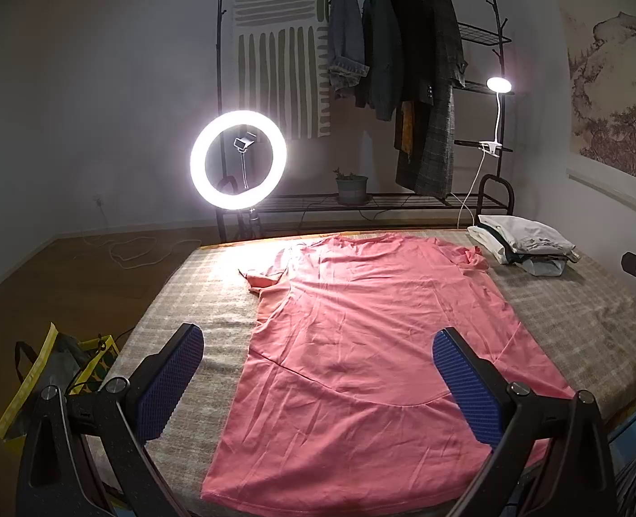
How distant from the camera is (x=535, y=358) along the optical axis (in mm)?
299

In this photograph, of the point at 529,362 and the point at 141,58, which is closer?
the point at 529,362

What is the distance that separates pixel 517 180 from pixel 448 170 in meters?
0.964

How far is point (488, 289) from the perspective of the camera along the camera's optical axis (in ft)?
1.517

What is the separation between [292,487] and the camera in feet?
0.662

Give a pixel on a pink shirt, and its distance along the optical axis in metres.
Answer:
(359, 370), 0.337 metres

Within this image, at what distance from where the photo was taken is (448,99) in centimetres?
86.6

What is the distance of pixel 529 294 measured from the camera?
1.422 ft

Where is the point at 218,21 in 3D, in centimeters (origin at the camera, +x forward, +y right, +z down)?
(85.5, -45.4, -107.5)

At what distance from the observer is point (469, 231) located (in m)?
0.712

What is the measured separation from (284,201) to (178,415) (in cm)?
118.2

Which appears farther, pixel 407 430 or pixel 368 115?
pixel 368 115

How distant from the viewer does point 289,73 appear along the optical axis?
99.8 centimetres

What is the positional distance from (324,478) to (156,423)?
0.229 m

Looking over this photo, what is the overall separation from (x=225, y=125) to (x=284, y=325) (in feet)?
1.508

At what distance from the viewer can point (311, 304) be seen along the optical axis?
466 mm

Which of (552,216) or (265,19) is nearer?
(265,19)

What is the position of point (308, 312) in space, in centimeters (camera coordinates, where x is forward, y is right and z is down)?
(44.9, -1.6, 8.8)
